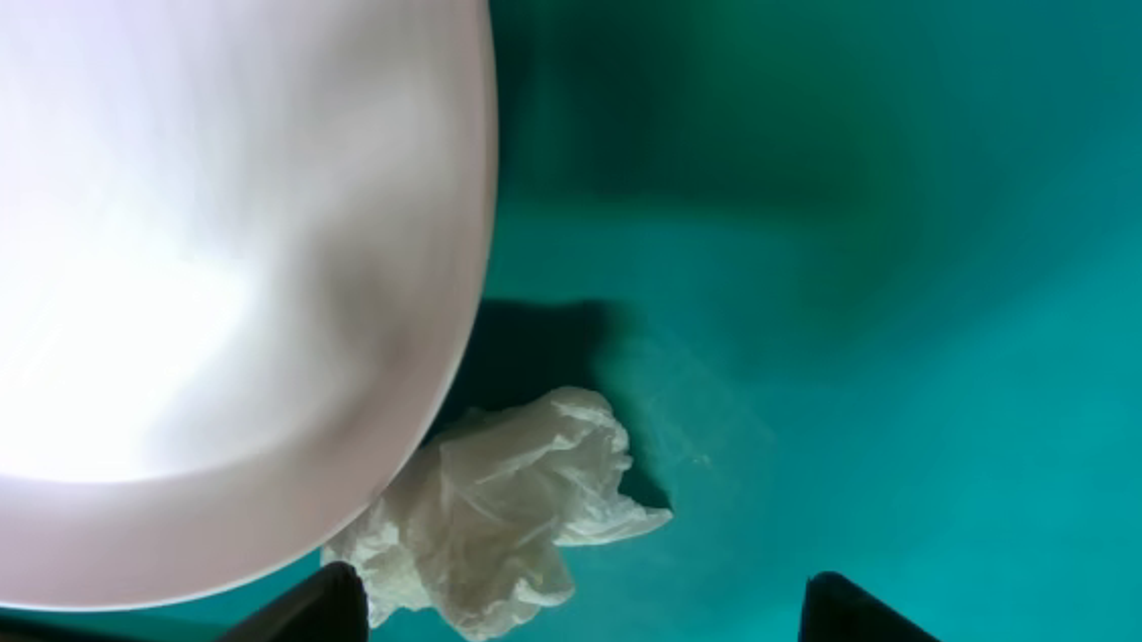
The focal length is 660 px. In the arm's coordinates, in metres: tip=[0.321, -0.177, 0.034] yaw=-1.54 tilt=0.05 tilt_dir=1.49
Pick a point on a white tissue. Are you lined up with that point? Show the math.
White tissue: at (505, 495)
Where the gripper would land: (582, 562)
Offset right in the picture ≈ -0.013 m
Offset up in the picture ≈ 0.010 m
Picture right, in the arm's axes = (cos(yaw), sin(yaw)) = (cos(-1.54), sin(-1.54)) = (0.031, -1.000)
Picture up, in the arm's axes = (-sin(yaw), cos(yaw)) = (1.000, 0.031)
Move = offset right × picture right + offset up × picture up = -0.013 × (0.031, -1.000) + 0.010 × (1.000, 0.031) = (0.010, 0.013) m
Goal = tip + move = (0.321, -0.177) + (0.010, 0.013) = (0.331, -0.164) m
Distance to move = √(0.010² + 0.013²) = 0.016 m
Lined up (within 0.02 m)? 0.016 < 0.02, so yes
